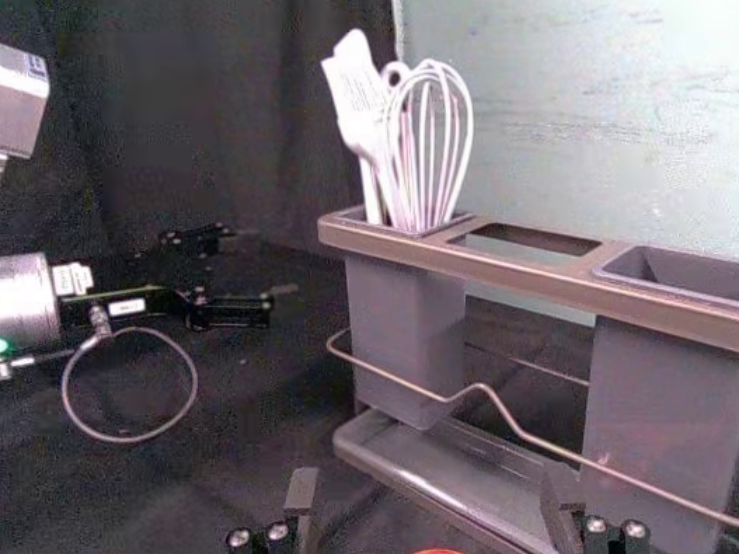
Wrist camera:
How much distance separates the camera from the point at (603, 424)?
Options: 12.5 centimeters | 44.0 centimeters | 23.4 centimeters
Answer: 23.4 centimeters
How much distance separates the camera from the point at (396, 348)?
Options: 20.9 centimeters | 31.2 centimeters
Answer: 31.2 centimeters
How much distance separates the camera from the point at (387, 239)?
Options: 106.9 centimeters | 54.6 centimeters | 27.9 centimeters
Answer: 27.9 centimeters
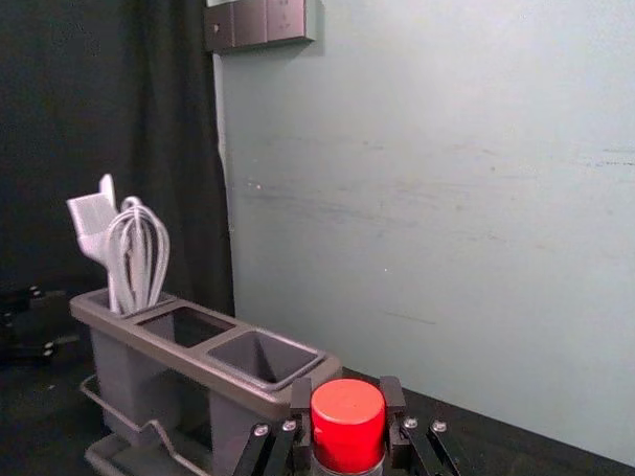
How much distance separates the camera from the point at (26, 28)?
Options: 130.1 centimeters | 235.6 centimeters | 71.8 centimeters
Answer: 71.8 centimeters
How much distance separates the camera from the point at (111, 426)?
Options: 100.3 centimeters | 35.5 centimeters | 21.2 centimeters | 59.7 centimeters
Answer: 35.5 centimeters
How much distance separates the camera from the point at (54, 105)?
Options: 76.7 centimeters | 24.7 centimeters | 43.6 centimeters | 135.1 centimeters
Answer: 76.7 centimeters
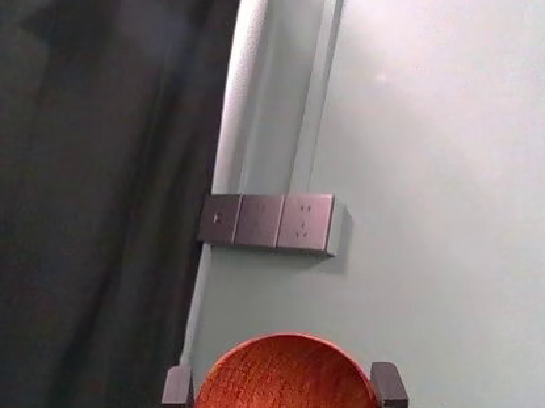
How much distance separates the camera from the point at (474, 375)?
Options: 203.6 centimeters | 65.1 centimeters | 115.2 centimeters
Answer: 65.1 centimeters
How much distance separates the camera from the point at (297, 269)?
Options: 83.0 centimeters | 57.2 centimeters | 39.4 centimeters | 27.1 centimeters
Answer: 83.0 centimeters
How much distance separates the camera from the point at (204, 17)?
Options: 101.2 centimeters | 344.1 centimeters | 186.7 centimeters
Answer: 101.2 centimeters
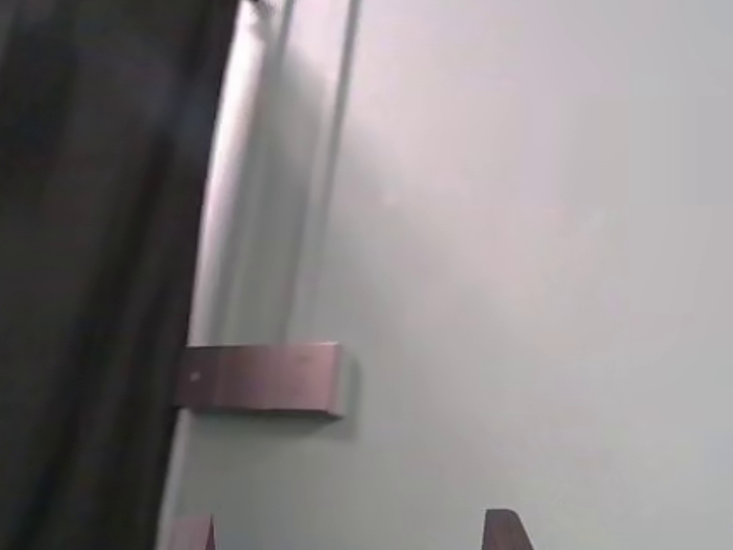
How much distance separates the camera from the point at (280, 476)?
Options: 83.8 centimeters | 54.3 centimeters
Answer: 83.8 centimeters
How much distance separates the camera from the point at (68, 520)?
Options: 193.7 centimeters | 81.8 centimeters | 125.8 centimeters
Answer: 81.8 centimeters
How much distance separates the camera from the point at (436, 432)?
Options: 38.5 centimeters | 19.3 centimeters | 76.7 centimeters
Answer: 76.7 centimeters
